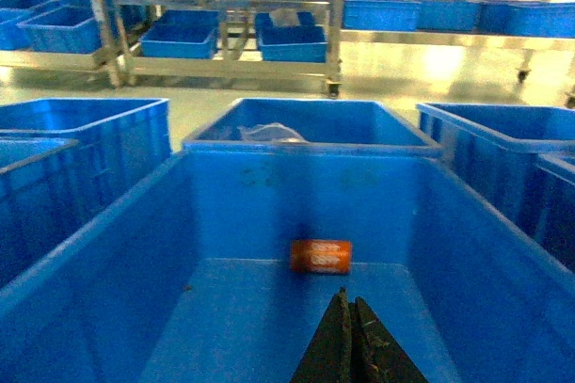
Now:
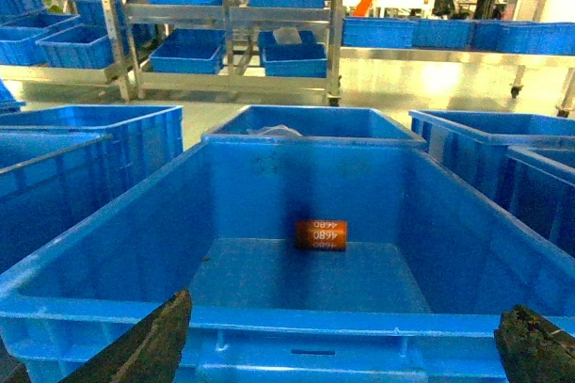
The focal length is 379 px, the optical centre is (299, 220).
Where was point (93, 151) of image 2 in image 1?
[55, 162]
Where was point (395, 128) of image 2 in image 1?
[404, 128]
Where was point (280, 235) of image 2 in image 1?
[274, 256]
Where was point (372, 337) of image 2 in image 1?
out of view
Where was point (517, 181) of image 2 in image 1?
[548, 197]
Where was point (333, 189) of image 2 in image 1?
[335, 205]
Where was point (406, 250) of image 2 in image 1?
[418, 277]
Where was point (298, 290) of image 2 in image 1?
[294, 329]
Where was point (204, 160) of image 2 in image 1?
[185, 173]
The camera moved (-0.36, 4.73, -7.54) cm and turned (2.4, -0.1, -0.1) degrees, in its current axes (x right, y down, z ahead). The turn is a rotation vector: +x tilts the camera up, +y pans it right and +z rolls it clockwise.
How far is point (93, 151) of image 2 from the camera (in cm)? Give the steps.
In image 1: (55, 162)
Lens distortion: small
Without the rotation = (55, 162) rotated by (-2.4, 0.1, 0.1) degrees = (57, 178)
Shift in x = 57 - 93 = -36 px
Pixels from centre = 57 - 299 = -242 px
Depth = (focal length * move right - pixels from centre * move ahead) / shift = (379 * (-0.36) - (-242) * (-7.54)) / (-36) = (-136.44 - 1824.68) / (-36) = -1961.12 / (-36) = 54.5 cm
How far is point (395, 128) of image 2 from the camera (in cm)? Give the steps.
In image 1: (404, 128)
Lens distortion: small
Without the rotation = (404, 128) rotated by (-2.4, 0.1, 0.1) degrees = (404, 145)
Shift in y = 145 - 128 = 17 px
Pixels from centre = 145 - 220 = -75 px
Depth = (focal length * move down - pixels from centre * move ahead) / shift = (379 * 4.73 - (-75) * (-7.54)) / 17 = (1792.67 - 565.5) / 17 = 1227.17 / 17 = 72.2 cm
